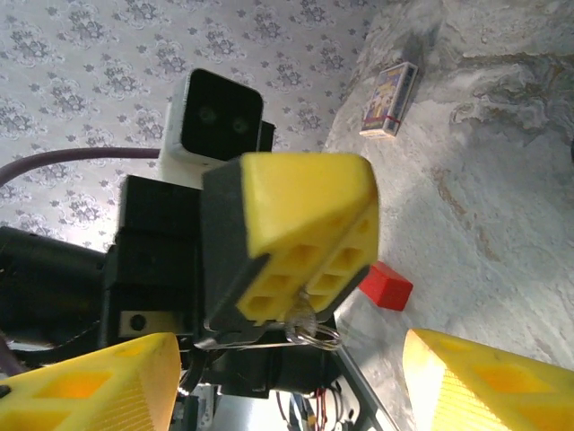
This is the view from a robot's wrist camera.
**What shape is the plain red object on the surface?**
A small block, roughly a cube

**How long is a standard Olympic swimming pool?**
50 metres

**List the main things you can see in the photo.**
Robot arm, yellow gripper parts, red block, printed box, cables, patterned wall covering

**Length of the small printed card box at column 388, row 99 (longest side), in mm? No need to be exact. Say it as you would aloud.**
Ninety-four millimetres

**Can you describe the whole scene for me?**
A black robot arm with yellow gripper parts reaches over a grey, marble-patterned surface. A small red block and a small printed box are on the surface. Behind the arm is a pale wall covering with a floral pattern.

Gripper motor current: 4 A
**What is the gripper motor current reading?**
4 A

